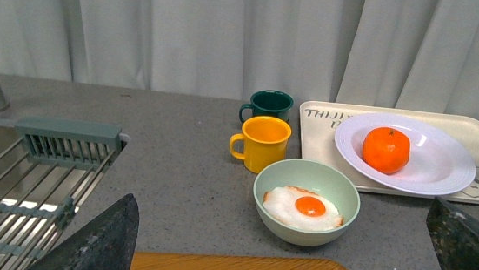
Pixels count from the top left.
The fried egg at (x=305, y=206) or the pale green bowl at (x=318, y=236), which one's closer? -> pale green bowl
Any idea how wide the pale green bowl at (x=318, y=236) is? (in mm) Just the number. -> 127
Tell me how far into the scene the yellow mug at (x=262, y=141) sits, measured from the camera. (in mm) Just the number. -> 510
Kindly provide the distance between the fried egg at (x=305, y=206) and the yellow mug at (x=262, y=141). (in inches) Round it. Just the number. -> 5
